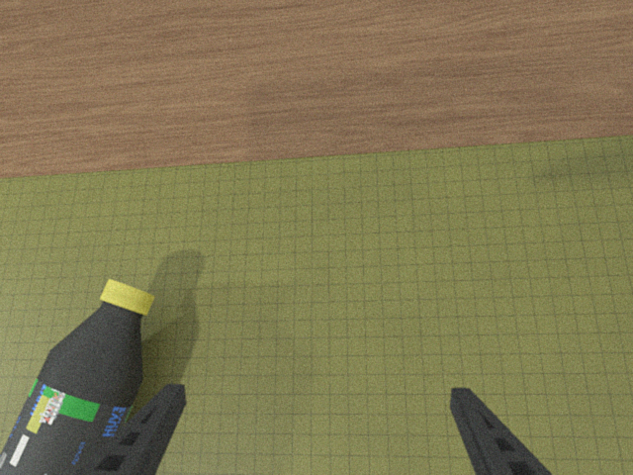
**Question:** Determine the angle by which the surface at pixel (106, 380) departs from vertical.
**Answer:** 43 degrees

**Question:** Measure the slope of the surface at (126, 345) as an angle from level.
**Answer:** 65 degrees

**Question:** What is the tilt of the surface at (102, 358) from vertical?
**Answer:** 49 degrees

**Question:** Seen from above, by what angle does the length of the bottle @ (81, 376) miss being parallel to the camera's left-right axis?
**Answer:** 71 degrees

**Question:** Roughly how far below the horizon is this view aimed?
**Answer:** 70 degrees

